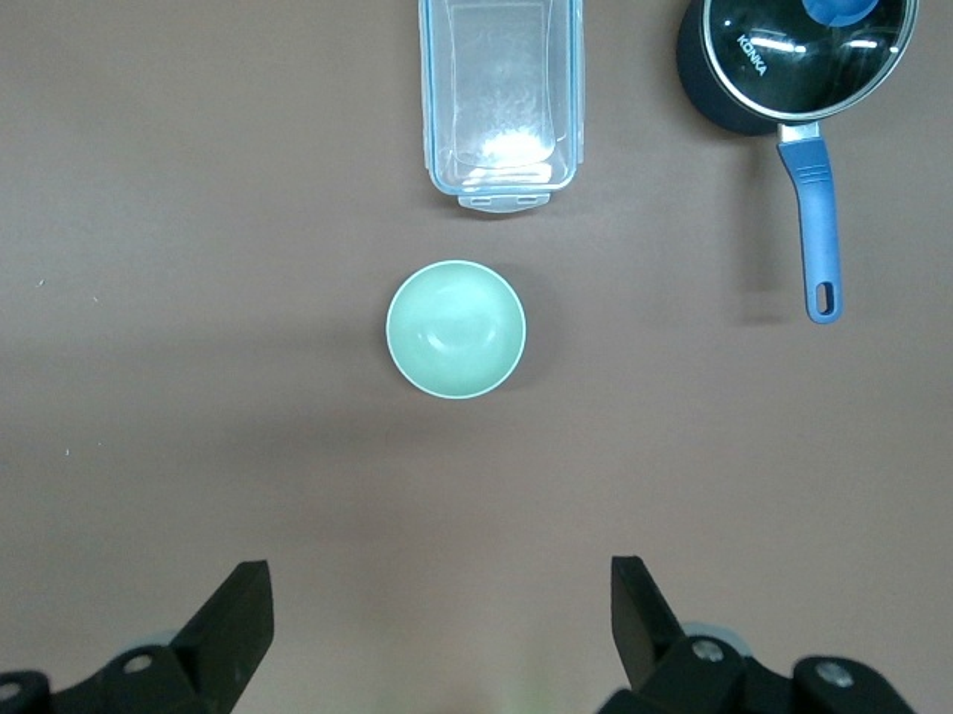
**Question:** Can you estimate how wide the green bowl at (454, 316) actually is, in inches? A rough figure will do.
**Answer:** 5 inches

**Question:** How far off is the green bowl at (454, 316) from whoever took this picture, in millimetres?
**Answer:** 599 millimetres

